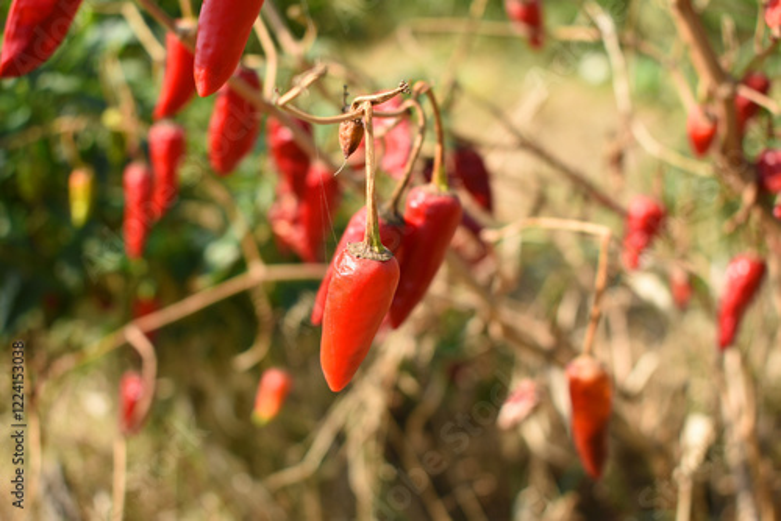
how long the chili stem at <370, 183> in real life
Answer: Maybe 44 mm.
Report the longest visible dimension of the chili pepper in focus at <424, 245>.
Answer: Around 48 mm, longest side.
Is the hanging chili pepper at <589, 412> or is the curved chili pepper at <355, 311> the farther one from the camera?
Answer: That would be the hanging chili pepper.
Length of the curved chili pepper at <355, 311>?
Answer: close to 44 mm
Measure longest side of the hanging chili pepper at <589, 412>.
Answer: I'd say 49 mm.
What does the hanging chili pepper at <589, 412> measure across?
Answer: It measures about 15 mm.
